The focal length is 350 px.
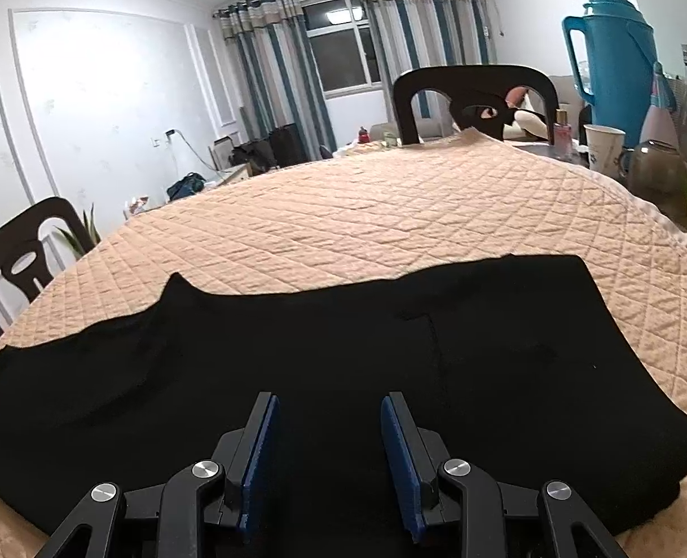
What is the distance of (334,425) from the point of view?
146mm

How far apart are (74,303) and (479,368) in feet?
1.664

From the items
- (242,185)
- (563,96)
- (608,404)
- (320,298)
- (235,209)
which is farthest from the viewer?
(563,96)

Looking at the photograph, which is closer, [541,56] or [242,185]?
[242,185]

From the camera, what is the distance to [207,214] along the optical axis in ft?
1.860

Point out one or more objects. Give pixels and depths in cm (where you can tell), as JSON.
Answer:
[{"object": "blue thermos", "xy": [613, 60]}, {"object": "beige quilted cloth", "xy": [387, 218], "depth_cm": 36.9}, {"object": "table", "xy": [293, 228], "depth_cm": 40.1}]

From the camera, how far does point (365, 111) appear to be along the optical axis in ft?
13.202

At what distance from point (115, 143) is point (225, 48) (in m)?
2.649

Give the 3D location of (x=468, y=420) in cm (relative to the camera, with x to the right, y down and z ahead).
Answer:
(5.3, 5.8, 13.1)

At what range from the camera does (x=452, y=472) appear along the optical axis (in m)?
0.072

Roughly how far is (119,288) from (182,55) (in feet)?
11.559

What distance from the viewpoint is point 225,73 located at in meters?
3.607

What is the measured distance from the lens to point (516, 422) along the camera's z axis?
12.3cm

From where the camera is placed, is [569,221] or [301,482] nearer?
[301,482]

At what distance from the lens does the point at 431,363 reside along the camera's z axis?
0.163 m

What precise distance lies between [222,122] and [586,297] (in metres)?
4.151

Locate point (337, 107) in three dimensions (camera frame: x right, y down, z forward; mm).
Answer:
(-61, -2176, 4029)

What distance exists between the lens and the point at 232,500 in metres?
0.065
